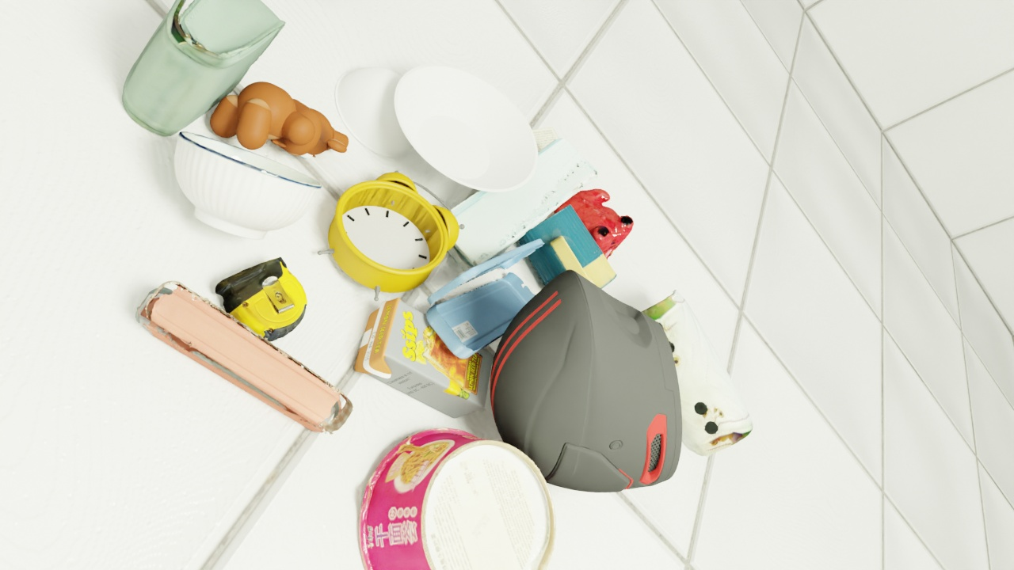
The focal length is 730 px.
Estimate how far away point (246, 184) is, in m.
0.577
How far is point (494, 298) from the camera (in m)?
0.722
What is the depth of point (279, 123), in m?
0.654
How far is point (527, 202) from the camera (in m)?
0.797
